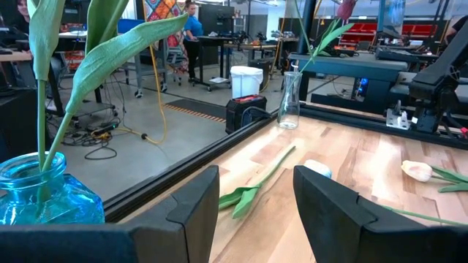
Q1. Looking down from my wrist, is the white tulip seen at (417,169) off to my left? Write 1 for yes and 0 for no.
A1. 0

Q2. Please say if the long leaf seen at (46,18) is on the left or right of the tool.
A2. left

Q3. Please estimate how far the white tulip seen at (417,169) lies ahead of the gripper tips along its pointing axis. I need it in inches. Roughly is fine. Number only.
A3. 10

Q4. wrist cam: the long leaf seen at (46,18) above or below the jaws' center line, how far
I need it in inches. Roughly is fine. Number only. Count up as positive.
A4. 3

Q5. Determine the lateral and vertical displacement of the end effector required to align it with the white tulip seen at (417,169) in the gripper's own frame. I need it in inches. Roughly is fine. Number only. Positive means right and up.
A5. 12, -6

